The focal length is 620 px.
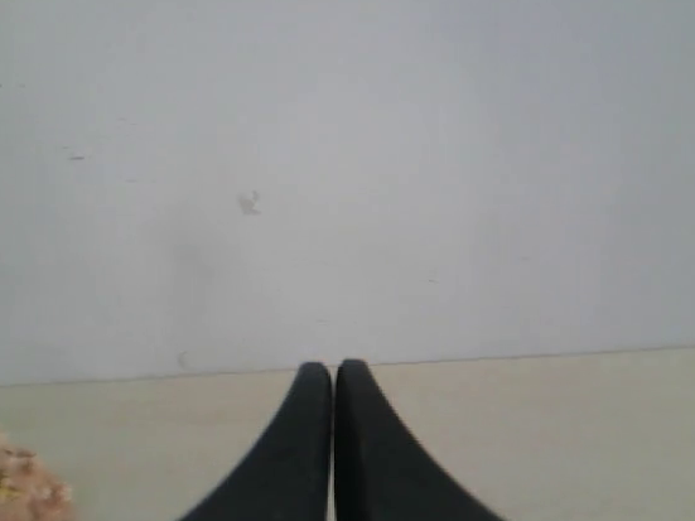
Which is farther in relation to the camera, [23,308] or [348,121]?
[23,308]

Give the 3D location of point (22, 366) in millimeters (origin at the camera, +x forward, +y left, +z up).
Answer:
(838, 436, -142)

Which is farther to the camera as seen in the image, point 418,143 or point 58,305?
point 58,305

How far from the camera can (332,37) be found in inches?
24.07

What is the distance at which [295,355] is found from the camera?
0.791 meters

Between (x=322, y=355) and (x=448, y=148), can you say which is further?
(x=322, y=355)

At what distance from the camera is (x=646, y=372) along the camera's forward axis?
699mm

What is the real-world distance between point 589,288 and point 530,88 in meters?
0.237

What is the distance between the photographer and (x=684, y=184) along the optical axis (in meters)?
0.635

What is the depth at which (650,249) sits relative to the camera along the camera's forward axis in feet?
2.207

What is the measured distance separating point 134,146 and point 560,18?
45.8 cm

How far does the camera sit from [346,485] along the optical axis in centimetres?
8.9

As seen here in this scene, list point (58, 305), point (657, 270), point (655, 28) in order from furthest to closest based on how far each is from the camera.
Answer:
point (58, 305)
point (657, 270)
point (655, 28)

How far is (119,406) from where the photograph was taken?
2.571 feet

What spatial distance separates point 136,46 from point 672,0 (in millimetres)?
516

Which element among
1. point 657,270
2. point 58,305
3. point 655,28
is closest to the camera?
point 655,28

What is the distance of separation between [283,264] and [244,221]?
69mm

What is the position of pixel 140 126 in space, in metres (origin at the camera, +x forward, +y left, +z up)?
(0.671, 0.225, 0.146)

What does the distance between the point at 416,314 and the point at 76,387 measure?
0.470 meters

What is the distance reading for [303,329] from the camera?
2.528 ft

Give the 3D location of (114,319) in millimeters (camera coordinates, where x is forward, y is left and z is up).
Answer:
(788, 295, -75)

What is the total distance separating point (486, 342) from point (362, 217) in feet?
0.715

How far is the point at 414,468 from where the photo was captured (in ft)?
0.262
